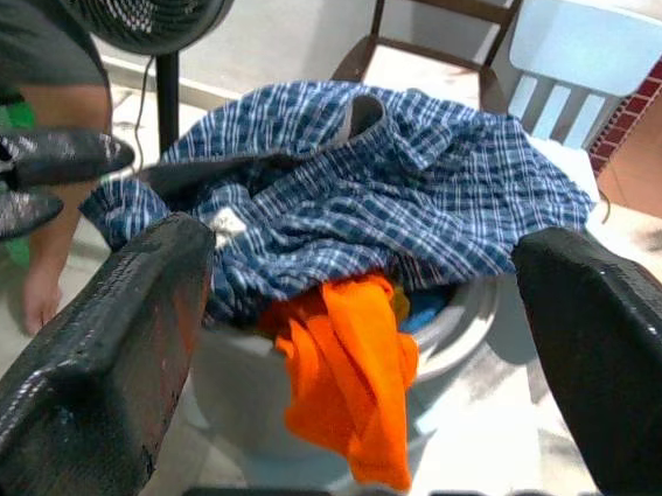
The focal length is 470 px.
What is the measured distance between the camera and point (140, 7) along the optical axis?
0.64 m

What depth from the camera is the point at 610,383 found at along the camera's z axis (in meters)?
0.07

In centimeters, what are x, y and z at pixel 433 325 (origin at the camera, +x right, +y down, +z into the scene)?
(8.9, 6.7, 41.8)

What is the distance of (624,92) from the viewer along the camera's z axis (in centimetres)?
122.6

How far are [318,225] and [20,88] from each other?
563 millimetres

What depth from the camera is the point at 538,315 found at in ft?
0.32

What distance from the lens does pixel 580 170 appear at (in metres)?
1.25

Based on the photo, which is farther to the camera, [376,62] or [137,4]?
[376,62]

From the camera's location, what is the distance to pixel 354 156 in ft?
1.42

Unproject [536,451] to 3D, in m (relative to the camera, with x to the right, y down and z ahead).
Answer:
(0.420, 0.416, 0.996)

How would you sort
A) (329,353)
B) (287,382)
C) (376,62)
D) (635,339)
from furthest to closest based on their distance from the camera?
(376,62), (287,382), (329,353), (635,339)

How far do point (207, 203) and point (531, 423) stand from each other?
0.93m

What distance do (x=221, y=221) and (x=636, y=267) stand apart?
0.34 m

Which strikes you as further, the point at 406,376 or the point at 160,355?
the point at 406,376

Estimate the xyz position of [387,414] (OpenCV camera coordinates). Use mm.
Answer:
(37, 110, 319)

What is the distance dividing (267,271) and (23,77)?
1.784 feet

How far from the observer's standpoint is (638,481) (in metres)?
0.07

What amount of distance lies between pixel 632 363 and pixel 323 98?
42.4 cm

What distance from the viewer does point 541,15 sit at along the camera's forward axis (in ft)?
3.88

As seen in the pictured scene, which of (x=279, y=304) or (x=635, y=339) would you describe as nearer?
(x=635, y=339)

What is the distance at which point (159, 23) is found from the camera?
652 millimetres

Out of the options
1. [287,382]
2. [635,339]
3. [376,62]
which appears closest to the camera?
[635,339]

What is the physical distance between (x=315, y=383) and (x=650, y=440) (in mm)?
296
